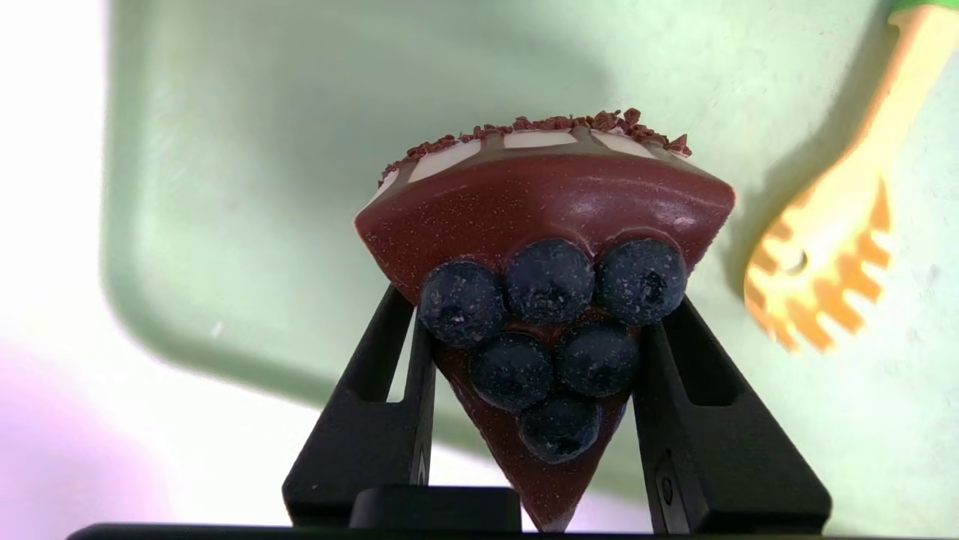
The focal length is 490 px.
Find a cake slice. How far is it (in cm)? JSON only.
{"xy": [551, 299], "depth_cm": 9.0}
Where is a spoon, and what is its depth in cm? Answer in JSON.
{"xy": [831, 256], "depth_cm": 15.6}
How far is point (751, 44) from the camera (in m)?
0.143
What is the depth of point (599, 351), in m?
0.097
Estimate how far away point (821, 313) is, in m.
0.160
